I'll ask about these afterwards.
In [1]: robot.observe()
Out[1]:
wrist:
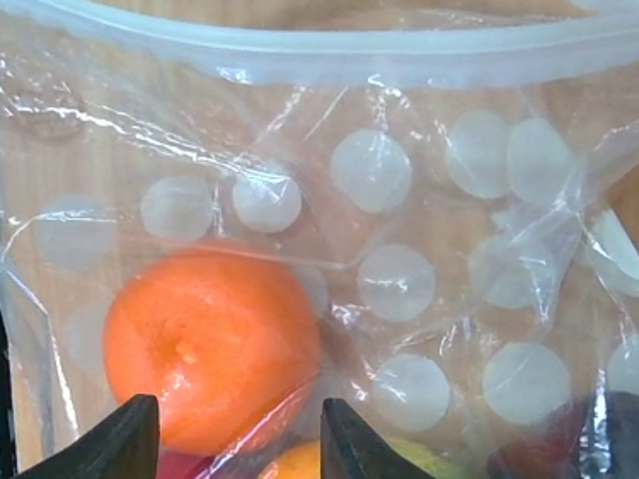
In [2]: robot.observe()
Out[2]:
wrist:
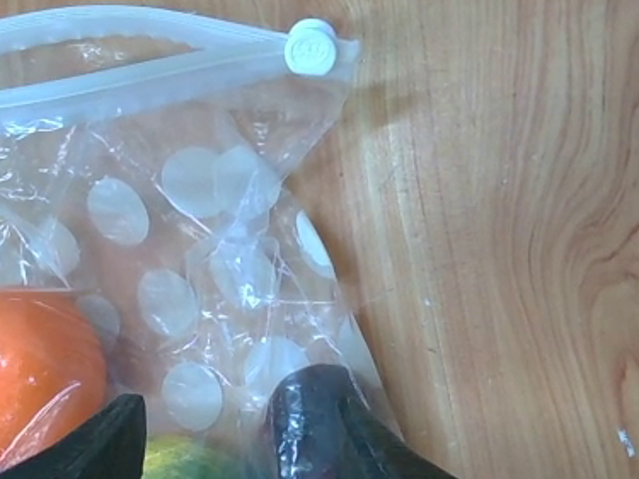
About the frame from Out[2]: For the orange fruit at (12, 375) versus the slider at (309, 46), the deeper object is the orange fruit.
